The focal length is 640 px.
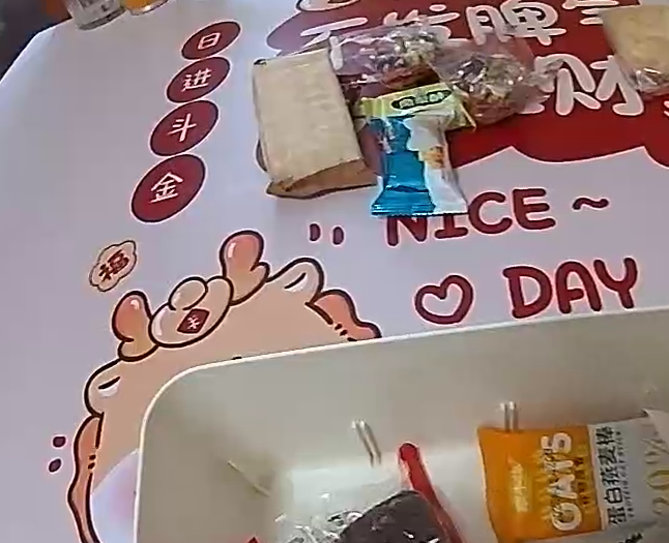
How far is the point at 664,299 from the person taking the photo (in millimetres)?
287

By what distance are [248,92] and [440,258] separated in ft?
0.755

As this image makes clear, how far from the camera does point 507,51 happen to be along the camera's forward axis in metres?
0.439

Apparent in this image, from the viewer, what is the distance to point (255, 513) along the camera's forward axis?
0.258 meters

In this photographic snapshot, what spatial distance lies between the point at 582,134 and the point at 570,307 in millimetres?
133

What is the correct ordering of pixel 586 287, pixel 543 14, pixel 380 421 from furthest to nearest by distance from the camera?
pixel 543 14 → pixel 586 287 → pixel 380 421

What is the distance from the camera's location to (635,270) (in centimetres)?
30.1

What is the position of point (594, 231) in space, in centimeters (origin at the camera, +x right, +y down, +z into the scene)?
(13.6, -2.7, 32.1)

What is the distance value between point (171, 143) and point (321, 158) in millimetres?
143

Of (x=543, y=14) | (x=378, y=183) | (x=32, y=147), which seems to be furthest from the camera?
(x=32, y=147)

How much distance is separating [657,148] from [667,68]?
67mm

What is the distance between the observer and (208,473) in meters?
0.236

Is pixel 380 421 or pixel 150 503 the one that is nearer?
pixel 150 503

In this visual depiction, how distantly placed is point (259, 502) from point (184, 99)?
34.7 centimetres

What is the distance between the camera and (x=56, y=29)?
2.326ft

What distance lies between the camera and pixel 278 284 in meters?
0.347

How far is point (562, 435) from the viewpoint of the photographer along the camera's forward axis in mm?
228

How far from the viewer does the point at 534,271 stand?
31.3 centimetres

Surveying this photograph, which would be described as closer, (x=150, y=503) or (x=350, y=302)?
(x=150, y=503)

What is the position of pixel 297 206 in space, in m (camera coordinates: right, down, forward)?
(-0.022, -0.040, 0.381)

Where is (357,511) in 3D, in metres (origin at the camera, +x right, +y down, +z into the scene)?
(0.009, 0.100, 0.253)

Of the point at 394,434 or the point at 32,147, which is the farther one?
the point at 32,147

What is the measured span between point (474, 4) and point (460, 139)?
7.18 inches
